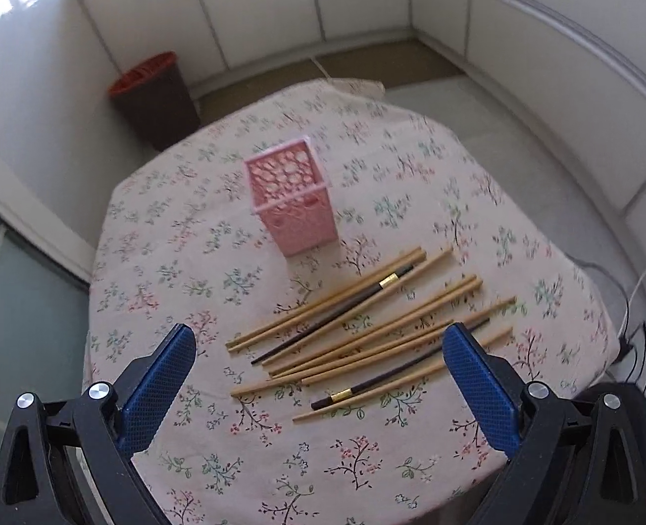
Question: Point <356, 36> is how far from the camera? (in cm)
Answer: Roughly 101.3 cm

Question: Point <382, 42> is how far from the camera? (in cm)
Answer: Roughly 106.2 cm

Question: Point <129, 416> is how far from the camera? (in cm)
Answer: Roughly 6.2 cm

